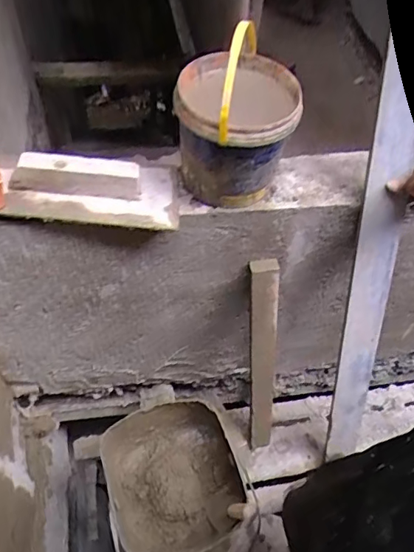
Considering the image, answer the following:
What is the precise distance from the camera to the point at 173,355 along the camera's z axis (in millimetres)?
1322

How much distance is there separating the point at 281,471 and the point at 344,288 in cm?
56.5

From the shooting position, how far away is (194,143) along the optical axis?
82.0cm

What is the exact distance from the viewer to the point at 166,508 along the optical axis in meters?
1.202

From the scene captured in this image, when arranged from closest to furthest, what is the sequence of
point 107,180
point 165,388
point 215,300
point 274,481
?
point 107,180, point 215,300, point 274,481, point 165,388

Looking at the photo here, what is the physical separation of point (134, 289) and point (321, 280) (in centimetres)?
42.8

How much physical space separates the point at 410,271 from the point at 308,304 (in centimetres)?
24.7

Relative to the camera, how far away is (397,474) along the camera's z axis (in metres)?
0.327

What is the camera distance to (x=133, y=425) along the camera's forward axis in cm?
120.7

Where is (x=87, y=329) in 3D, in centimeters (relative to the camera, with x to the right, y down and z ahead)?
(-28.0, 12.5, 113.8)

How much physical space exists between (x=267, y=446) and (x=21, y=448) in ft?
2.421

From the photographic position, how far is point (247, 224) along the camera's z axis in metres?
0.929

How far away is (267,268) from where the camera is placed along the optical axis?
1.004 m

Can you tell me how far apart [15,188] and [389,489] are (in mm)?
727

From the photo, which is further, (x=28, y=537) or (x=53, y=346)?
(x=28, y=537)

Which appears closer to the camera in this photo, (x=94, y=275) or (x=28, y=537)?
(x=94, y=275)

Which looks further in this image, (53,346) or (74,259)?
(53,346)

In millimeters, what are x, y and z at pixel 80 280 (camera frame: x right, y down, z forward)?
(-255, 8, 984)

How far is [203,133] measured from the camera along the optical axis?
78.0 centimetres

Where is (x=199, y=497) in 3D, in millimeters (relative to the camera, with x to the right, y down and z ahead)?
(-18, 547, 1192)

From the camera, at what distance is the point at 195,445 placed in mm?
1308

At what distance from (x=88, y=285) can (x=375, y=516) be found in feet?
2.518

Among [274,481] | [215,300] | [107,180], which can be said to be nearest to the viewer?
[107,180]
